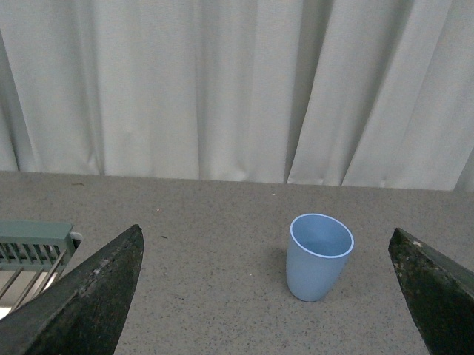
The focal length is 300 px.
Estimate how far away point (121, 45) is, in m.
0.517
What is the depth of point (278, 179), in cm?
65.7
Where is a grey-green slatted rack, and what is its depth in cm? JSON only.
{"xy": [33, 245], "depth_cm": 48.3}
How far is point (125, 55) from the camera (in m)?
0.526
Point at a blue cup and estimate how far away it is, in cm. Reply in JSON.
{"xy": [319, 256], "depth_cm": 33.8}
